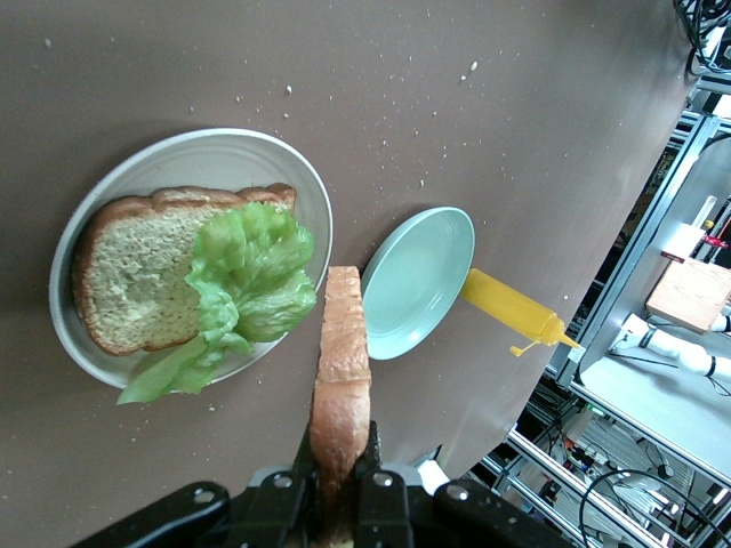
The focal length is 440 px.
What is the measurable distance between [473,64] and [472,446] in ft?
3.666

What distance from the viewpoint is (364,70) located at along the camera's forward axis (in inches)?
13.88

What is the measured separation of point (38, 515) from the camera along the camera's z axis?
0.329 metres

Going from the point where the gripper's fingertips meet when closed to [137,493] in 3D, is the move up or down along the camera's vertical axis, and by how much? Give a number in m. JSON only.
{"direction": "down", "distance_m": 0.130}

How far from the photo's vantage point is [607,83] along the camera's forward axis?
2.356 feet

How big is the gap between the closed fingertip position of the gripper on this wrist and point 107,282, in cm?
18.7

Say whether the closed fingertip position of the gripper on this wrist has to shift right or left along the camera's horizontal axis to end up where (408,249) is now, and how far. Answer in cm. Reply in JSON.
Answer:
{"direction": "right", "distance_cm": 5.6}

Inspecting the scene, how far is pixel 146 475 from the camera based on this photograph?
39.1cm

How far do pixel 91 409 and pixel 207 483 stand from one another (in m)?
0.265

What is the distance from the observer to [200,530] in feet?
0.339

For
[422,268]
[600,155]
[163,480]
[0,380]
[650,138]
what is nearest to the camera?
[0,380]

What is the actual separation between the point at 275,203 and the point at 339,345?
0.637 ft

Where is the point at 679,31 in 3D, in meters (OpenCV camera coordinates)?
(0.602, -0.481, 0.854)

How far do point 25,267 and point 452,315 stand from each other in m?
0.572

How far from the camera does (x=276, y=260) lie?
347mm

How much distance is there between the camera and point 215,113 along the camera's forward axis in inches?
11.16

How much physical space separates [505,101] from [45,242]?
0.482 metres

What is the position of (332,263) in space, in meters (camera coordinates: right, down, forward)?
(-0.036, -0.015, 0.436)

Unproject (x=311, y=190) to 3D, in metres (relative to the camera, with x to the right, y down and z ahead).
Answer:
(-0.046, -0.071, 0.354)

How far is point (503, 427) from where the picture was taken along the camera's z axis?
4.907 feet

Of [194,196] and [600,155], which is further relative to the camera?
[600,155]

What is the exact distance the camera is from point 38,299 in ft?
0.852

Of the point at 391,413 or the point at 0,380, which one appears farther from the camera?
the point at 391,413

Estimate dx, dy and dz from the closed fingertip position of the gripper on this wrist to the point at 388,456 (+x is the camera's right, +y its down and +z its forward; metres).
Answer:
(0.047, 0.264, 0.648)

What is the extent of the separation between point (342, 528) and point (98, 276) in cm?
21.4

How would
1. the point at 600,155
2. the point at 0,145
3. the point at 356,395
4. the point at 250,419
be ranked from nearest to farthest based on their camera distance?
the point at 356,395, the point at 0,145, the point at 250,419, the point at 600,155

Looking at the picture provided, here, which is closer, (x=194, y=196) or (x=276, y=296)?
(x=194, y=196)
